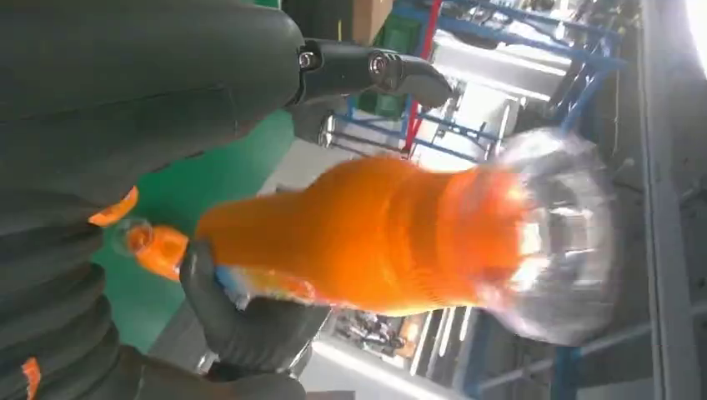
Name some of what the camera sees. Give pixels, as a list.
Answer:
- bottle (391, 233)

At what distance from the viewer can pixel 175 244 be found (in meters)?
0.641

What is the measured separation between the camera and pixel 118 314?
655 millimetres
